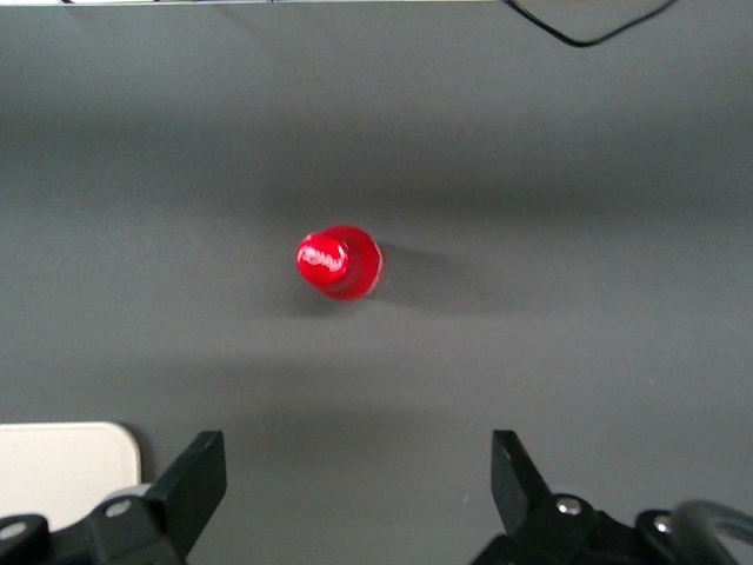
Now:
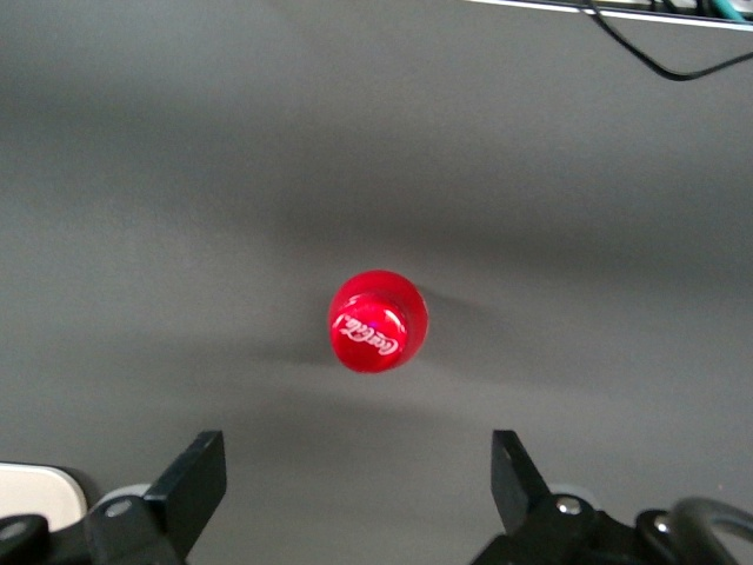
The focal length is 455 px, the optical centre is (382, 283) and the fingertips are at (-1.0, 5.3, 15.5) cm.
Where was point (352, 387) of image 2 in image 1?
[342, 340]
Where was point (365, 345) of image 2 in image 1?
[320, 266]
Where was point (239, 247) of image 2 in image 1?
[236, 228]
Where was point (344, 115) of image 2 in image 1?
[309, 110]
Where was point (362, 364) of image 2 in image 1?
[322, 282]
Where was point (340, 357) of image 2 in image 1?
[305, 277]
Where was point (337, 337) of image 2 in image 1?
[302, 265]
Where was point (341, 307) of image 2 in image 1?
[302, 243]
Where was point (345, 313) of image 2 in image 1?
[304, 246]
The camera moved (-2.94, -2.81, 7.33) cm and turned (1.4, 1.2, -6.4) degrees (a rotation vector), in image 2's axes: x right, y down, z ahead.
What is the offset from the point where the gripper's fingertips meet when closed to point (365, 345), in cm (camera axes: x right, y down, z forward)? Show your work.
In image 1: (320, 266)
Lens distortion: small
With the camera's turn undone = (320, 266) rotated by (-1.4, -1.2, 6.4) degrees = (312, 270)
Disparity in y = 270 - 345 = -75 px
Pixels from centre = 270 - 283 = -13 px
Depth = (focal length * move down - pixels from centre * move ahead) / disparity = (455 * (-2.81) - (-13) * 7.33) / (-75) = (-1278.55 - (-95.29)) / (-75) = -1183.26 / (-75) = 15.8 cm
Right of the camera = (x - centre x) * depth / focal length = (365 - 382) * 15.8 / 455 = -0.6 cm
Down from the camera = (y - centre y) * depth / focal length = (345 - 283) * 15.8 / 455 = 2.2 cm
Offset = (right, down, depth) - fingertips = (-0.6, 2.2, 15.8) - (-1.0, 5.3, 15.5) = (0.4, -3.1, 0.3) cm
Between the fingers? no
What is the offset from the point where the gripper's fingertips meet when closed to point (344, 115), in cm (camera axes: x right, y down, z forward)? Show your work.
In image 1: (309, 110)
Lens distortion: small
With the camera's turn undone = (309, 110) rotated by (-1.4, -1.2, 6.4) degrees = (319, 115)
Disparity in x = 319 - 344 = -25 px
Pixels from centre = 319 - 382 = -63 px
Depth = (focal length * move right - pixels from centre * move ahead) / disparity = (455 * (-2.94) - (-63) * 7.33) / (-25) = (-1337.7 - (-461.79)) / (-25) = -875.91 / (-25) = 35.0 cm
Right of the camera = (x - centre x) * depth / focal length = (344 - 382) * 35.0 / 455 = -2.9 cm
Down from the camera = (y - centre y) * depth / focal length = (115 - 283) * 35.0 / 455 = -12.9 cm
Offset = (right, down, depth) - fingertips = (-2.9, -12.9, 35.0) - (-1.0, 5.3, 15.5) = (-1.9, -18.2, 19.5) cm
Between the fingers? no
